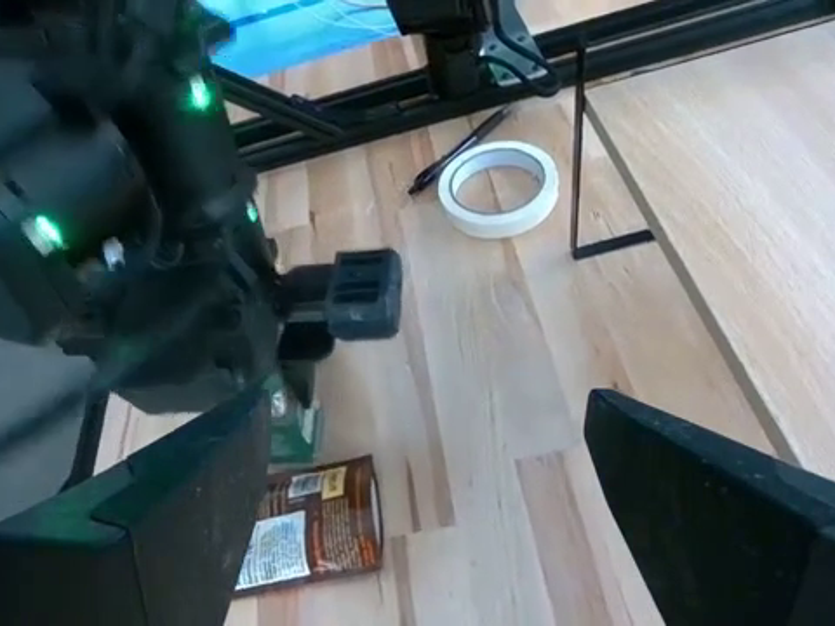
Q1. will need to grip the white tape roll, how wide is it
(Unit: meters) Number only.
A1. 0.100

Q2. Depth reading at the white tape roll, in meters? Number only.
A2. 0.511

